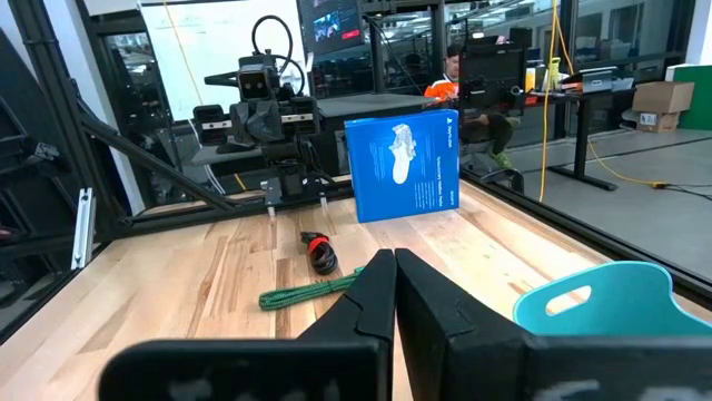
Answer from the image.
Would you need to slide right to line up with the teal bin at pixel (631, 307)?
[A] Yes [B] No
[A] Yes
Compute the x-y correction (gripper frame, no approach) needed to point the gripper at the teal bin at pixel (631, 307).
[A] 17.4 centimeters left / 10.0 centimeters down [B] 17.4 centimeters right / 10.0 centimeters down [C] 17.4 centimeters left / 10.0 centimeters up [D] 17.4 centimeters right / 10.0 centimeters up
[B] 17.4 centimeters right / 10.0 centimeters down
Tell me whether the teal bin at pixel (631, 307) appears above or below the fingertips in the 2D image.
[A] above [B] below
[B] below
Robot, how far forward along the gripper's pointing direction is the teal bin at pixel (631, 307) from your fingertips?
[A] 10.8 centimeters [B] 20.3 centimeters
[A] 10.8 centimeters
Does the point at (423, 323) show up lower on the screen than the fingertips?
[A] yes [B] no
[A] yes
